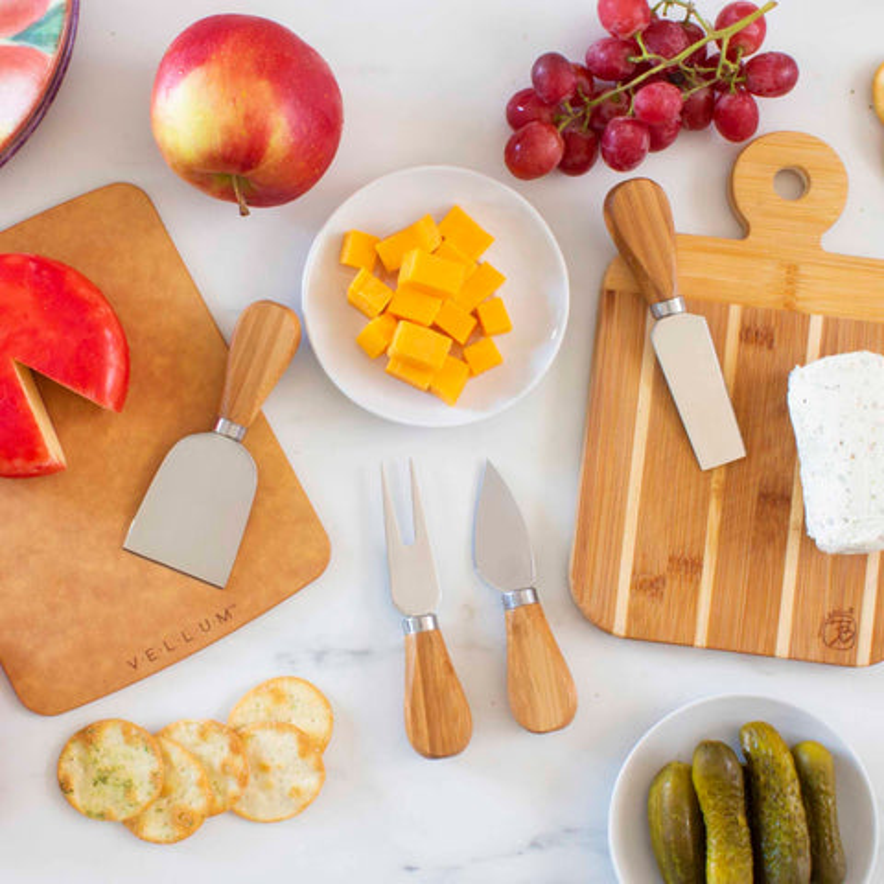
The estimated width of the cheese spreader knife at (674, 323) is 21 mm.
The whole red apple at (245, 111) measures 81 mm across.
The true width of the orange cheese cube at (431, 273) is 15 mm.
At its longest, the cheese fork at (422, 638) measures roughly 128 mm.
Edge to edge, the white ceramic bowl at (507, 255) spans 117 mm.
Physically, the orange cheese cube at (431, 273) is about 27 mm in length.
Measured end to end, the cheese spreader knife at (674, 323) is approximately 132 mm.
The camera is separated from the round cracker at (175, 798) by 634 mm.
